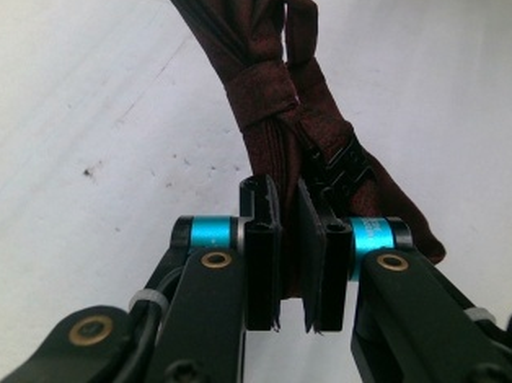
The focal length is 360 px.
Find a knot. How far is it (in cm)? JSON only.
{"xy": [261, 92], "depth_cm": 9.2}
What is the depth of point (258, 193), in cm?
8.6
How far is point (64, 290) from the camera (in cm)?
17.6
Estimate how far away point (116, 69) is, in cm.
25.5
